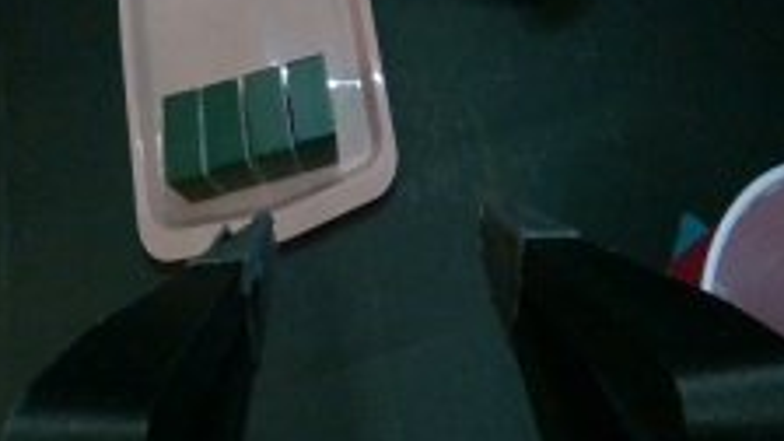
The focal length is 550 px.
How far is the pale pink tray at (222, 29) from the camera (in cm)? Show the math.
True size ≈ 14.2 cm
Opposite edges: (124, 47), (368, 3)
Size in pixels = √((368 - 124)² + (47 - 3)²) = 248 px
Distance = focal length × true size / size in pixels = 550 × 14.2 / 248 = 31.5 cm
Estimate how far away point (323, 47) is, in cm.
32.0
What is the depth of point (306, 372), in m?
0.286
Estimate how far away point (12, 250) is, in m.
0.301
